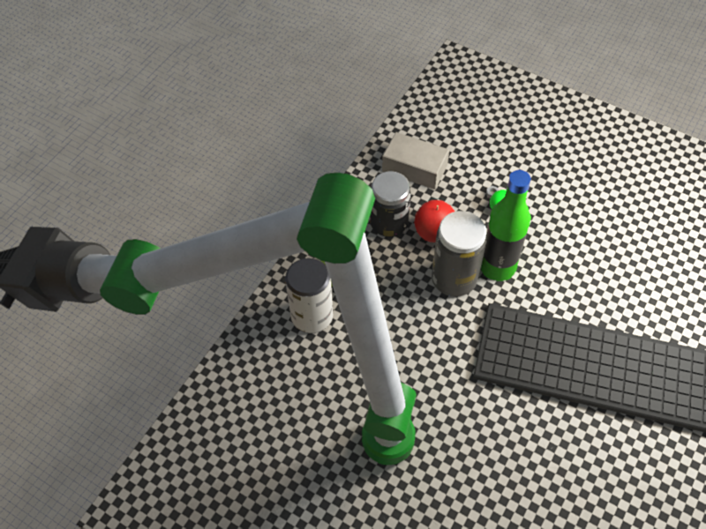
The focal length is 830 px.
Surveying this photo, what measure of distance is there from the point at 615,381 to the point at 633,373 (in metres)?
0.031

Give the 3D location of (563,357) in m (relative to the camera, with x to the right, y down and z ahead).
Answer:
(0.317, 0.140, 1.256)

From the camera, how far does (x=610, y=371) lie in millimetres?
1243

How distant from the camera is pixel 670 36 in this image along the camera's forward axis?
2552mm

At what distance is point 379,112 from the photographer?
2.404 meters

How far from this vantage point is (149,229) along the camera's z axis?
7.204 feet

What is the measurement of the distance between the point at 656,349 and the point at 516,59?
4.772 ft

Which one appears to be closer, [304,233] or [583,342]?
[304,233]

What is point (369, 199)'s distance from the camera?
76.0 cm

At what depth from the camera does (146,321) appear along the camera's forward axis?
2.050 meters

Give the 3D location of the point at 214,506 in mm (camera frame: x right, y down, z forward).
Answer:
(-192, 337, 1161)

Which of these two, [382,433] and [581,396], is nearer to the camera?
[382,433]

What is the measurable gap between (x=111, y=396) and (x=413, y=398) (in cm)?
106.2

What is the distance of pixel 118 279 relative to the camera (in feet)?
2.879

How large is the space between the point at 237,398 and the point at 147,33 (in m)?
1.691

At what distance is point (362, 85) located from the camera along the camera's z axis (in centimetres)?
246.0

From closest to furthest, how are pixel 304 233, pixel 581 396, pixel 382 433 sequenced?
pixel 304 233 < pixel 382 433 < pixel 581 396

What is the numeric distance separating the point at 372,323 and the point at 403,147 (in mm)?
619

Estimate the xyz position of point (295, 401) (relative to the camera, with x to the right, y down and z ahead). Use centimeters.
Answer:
(-8.6, 20.4, 124.2)

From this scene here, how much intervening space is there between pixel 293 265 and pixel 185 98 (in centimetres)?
137.3

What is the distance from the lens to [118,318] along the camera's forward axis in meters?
2.055

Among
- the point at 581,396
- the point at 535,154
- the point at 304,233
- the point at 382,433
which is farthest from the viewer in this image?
the point at 535,154
